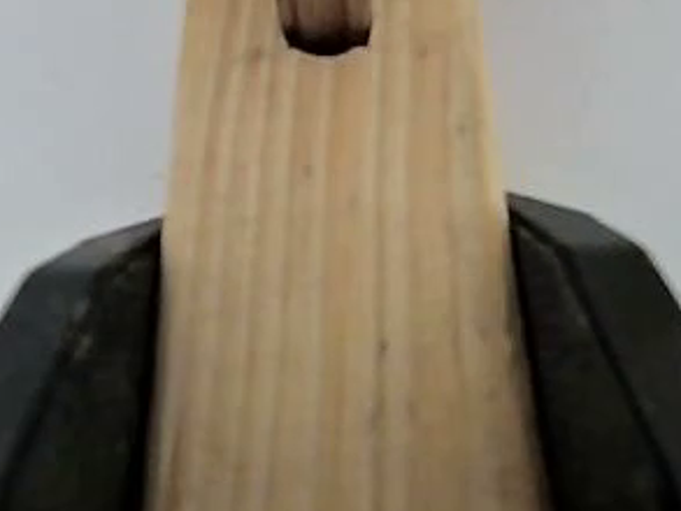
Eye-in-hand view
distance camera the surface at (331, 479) 0.072 meters
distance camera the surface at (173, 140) 0.085 meters
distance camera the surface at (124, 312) 0.072 meters
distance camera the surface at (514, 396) 0.075 meters
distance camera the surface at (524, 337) 0.078 meters
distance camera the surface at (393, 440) 0.073 meters
